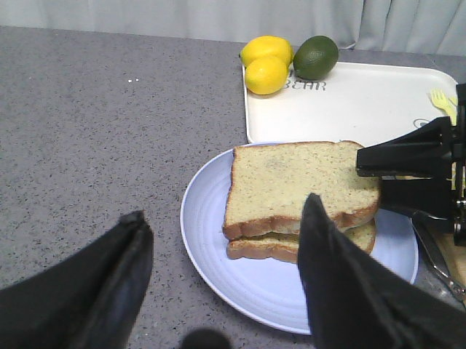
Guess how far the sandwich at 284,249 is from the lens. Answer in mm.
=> 327 mm
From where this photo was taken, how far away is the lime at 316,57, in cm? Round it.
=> 58 cm
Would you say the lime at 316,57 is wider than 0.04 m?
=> yes
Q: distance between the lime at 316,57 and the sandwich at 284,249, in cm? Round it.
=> 36 cm
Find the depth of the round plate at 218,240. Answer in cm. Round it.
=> 34 cm
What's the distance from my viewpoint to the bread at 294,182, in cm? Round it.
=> 34 cm
